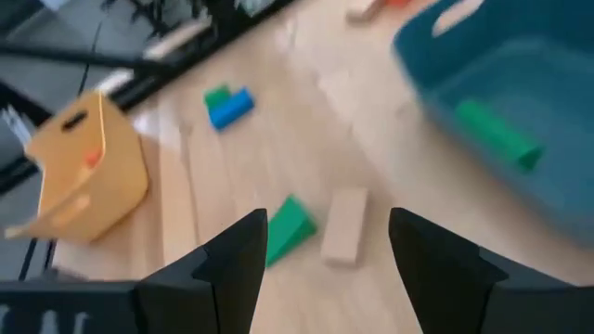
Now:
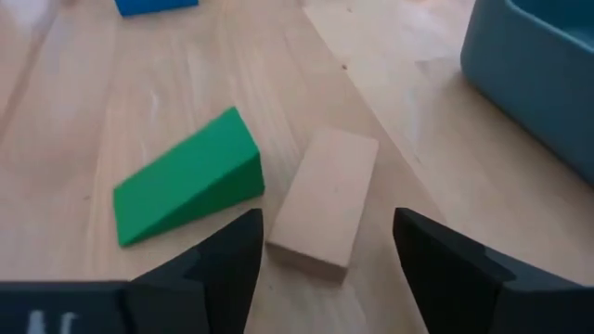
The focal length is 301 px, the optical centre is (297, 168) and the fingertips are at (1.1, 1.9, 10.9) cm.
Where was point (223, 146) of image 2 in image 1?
[291, 216]
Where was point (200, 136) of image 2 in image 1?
[281, 213]
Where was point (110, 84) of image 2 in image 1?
[230, 182]
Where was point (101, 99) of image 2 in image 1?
[229, 192]
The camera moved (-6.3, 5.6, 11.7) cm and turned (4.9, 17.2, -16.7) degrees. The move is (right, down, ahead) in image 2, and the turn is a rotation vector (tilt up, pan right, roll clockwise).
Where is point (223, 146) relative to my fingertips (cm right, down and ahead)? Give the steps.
Same point in image 1: (291, 216)
Lens distortion: small
Without the rotation = (291, 216) rotated by (-4.9, -17.2, 16.7) degrees = (178, 228)
Parallax in y = 228 - 146 = 82 px
Pixels from centre = 228 - 168 = 60 px
Depth = (focal length * move down - pixels from centre * move ahead) / parallax = (301 * 5.6 - 60 * 11.7) / 82 = (1685.6 - 702) / 82 = 983.6 / 82 = 12.0 cm
Right of the camera = (x - centre x) * depth / focal length = (223 - 297) * 12.0 / 301 = -3.0 cm
Down from the camera = (y - centre y) * depth / focal length = (146 - 168) * 12.0 / 301 = -0.9 cm
From the fingertips = (right, down, depth) - fingertips = (-3.0, -0.9, 12.0) - (1.1, 1.9, 10.9) = (-4.1, -2.8, 1.1) cm
Would closing now pinch that exact spot? no
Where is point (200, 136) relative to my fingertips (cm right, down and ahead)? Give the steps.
Same point in image 1: (281, 213)
Lens distortion: small
Without the rotation = (281, 213) rotated by (-4.9, -17.2, 16.7) degrees = (168, 223)
Parallax in y = 223 - 136 = 87 px
Pixels from centre = 223 - 168 = 55 px
Depth = (focal length * move down - pixels from centre * move ahead) / parallax = (301 * 5.6 - 55 * 11.7) / 87 = (1685.6 - 643.5) / 87 = 1042.1 / 87 = 12.0 cm
Right of the camera = (x - centre x) * depth / focal length = (200 - 297) * 12.0 / 301 = -3.9 cm
Down from the camera = (y - centre y) * depth / focal length = (136 - 168) * 12.0 / 301 = -1.3 cm
From the fingertips = (right, down, depth) - fingertips = (-3.9, -1.3, 12.0) - (1.1, 1.9, 10.9) = (-5.0, -3.2, 1.1) cm
Would closing now pinch that exact spot? no
